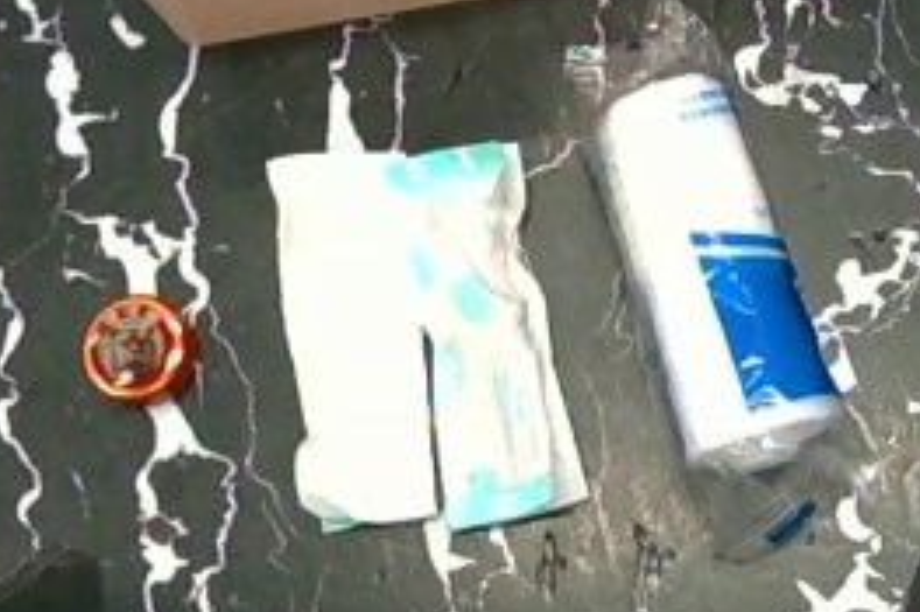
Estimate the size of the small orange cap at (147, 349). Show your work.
True span ≈ 2.6 cm
Endpoints: (85, 349), (194, 349)
Span in pixels = 194 - 85 = 109 px
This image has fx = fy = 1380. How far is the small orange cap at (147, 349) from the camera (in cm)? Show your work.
Distance = focal length * true span / span in pixels = 1380 * 2.6 / 109 = 32.9 cm
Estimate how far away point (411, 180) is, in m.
0.32
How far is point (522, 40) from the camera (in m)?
0.33
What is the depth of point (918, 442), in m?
0.30
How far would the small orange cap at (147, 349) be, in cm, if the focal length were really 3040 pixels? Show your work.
Distance = focal length * true span / span in pixels = 3040 * 2.6 / 109 = 72.5 cm
